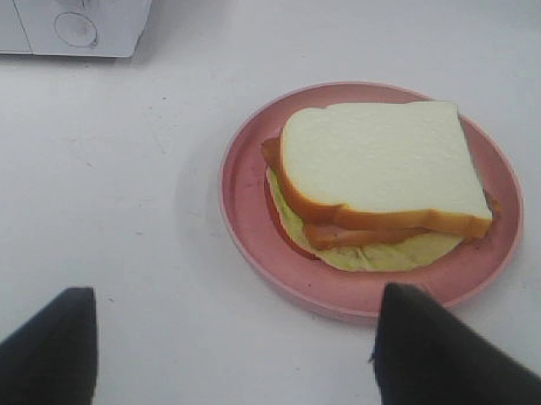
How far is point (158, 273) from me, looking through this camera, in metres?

Depth: 0.403 metres.

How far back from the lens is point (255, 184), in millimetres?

Maybe 442 millimetres.

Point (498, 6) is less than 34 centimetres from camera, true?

No.

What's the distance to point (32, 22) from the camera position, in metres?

Looks like 0.484 metres.

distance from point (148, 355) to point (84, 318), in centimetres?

About 27.5 centimetres, straight-line.

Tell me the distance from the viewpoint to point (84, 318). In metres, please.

Its depth is about 0.107 metres.

